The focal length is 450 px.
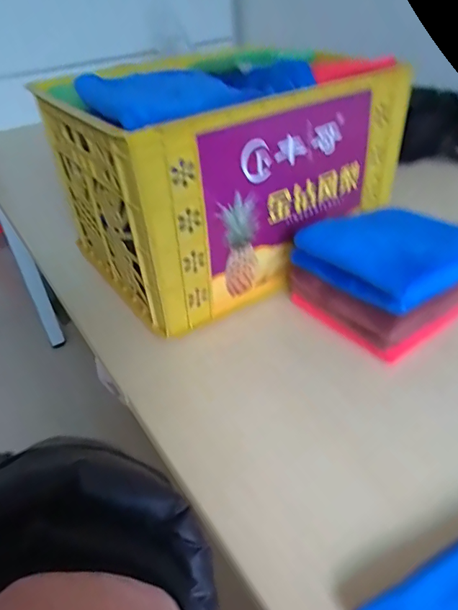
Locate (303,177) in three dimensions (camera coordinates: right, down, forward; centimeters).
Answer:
(10.4, -17.8, 62.4)

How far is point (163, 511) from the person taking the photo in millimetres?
144

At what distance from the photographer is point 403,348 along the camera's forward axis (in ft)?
1.883

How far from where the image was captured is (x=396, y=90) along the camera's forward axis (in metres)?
0.681

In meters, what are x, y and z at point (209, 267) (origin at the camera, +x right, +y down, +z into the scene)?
(-0.026, -0.050, 0.608)

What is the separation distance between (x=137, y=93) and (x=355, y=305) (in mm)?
452

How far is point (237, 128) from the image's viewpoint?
53.2 centimetres

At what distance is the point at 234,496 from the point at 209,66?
71.6cm

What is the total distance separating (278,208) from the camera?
24.49 inches

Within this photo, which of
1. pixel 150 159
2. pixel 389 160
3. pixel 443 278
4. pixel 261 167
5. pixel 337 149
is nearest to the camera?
pixel 150 159

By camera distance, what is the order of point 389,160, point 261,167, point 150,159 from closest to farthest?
point 150,159 → point 261,167 → point 389,160

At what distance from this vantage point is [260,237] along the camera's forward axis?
62.9 cm

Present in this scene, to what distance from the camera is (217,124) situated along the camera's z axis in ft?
1.686

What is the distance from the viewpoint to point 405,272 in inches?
20.12

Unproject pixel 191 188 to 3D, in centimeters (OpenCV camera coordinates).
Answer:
(-4.4, -13.8, 53.0)

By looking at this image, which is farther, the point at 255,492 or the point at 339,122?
the point at 339,122

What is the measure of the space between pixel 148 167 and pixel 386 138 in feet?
1.342

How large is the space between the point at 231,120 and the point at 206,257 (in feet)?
0.561

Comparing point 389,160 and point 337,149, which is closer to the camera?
point 337,149

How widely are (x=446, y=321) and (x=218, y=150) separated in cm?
38.8

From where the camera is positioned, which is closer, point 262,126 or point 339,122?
point 262,126

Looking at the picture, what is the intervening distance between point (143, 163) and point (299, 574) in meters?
0.470

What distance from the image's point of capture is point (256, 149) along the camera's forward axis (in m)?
0.557
